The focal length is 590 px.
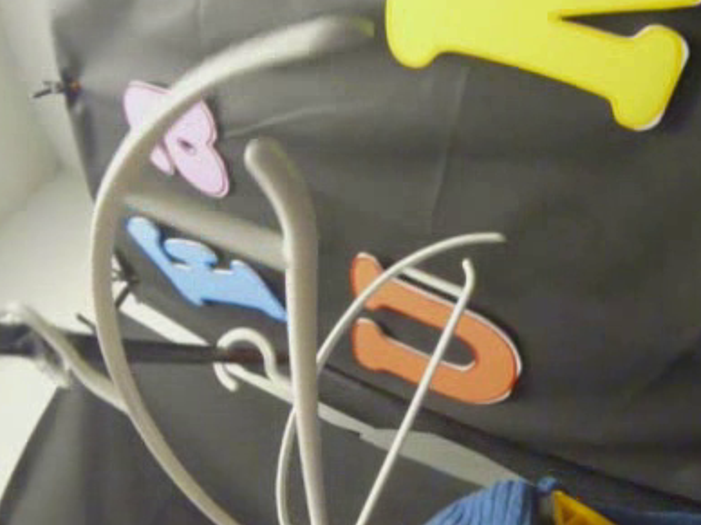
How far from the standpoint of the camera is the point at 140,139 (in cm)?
12.9

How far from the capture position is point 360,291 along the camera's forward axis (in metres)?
0.86

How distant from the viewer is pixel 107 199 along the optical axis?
5.83 inches

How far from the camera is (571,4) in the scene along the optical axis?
1.363ft

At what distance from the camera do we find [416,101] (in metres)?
0.58

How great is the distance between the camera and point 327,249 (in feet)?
2.74

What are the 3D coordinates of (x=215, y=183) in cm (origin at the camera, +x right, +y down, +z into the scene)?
(-21.7, -13.8, 89.4)

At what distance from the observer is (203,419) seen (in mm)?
1149

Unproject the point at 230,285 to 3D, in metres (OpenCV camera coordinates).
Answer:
(-0.229, 0.048, 1.080)

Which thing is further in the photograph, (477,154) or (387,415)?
(387,415)

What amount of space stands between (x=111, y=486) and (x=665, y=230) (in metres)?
1.42

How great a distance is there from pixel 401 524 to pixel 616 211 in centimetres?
73.7

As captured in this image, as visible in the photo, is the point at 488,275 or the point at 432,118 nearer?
the point at 432,118

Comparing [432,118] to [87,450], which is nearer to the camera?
[432,118]

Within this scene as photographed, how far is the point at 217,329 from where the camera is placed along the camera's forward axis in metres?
1.25

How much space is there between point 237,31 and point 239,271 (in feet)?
1.62

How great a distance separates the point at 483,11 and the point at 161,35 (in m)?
0.51

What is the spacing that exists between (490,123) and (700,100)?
0.682 feet

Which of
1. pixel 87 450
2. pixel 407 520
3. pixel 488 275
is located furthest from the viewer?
pixel 87 450

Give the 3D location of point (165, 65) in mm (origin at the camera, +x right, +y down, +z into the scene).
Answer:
(-292, -320, 791)

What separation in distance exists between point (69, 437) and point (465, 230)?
1.15 metres

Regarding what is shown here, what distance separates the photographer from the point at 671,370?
64.5 cm

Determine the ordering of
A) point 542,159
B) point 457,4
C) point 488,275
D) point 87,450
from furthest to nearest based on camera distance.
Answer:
point 87,450, point 488,275, point 542,159, point 457,4
